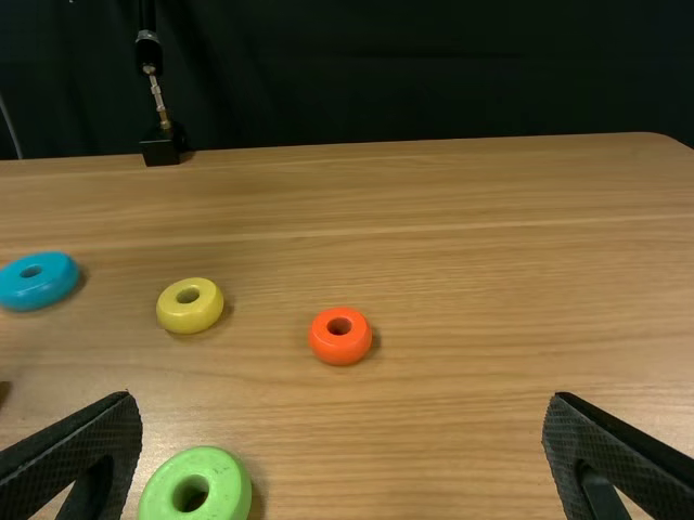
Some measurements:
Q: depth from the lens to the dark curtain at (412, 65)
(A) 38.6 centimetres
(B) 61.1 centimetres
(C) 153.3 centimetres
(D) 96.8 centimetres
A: B
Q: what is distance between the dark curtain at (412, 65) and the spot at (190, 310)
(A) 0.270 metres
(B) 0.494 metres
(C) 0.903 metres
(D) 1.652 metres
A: B
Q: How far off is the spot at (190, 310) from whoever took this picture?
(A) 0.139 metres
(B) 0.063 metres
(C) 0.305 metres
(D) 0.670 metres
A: C
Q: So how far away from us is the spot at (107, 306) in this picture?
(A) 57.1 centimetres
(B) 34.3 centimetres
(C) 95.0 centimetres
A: B
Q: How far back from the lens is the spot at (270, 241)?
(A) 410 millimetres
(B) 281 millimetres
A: A
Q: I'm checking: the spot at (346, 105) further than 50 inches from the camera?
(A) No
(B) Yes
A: A
